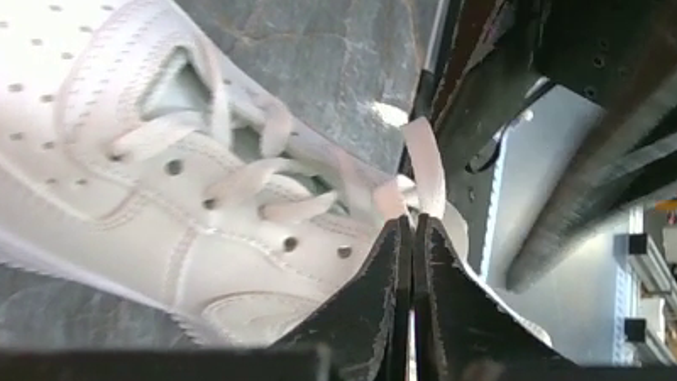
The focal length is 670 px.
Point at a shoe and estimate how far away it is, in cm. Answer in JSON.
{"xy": [66, 132], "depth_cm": 15.8}
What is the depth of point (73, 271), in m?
0.19
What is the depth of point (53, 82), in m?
0.16
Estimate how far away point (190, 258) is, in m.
0.18
